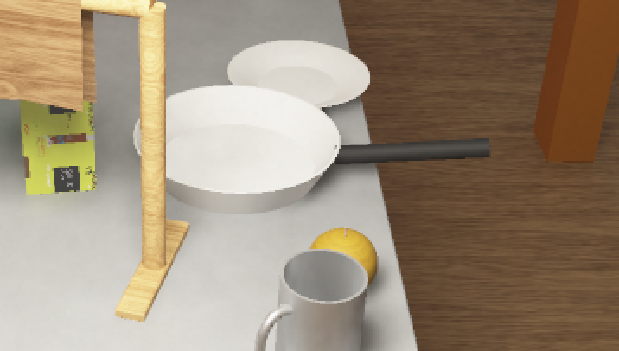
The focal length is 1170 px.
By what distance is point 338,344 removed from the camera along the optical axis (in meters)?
1.046

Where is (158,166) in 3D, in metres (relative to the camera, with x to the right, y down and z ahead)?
(-0.146, -0.008, 1.118)

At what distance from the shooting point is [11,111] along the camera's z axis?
1.451 m

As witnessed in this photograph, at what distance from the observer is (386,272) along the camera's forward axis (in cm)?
123.0

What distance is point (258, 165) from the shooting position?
1377 millimetres

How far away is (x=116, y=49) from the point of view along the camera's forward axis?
1610 mm

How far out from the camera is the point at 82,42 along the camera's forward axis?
1088 millimetres

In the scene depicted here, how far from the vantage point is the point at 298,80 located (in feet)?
5.110

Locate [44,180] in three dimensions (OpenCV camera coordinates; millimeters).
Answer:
(-299, 6, 1294)

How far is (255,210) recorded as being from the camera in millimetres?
1293

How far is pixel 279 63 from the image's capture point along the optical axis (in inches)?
62.56

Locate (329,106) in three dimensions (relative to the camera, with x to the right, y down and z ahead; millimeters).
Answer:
(24, -87, 1467)
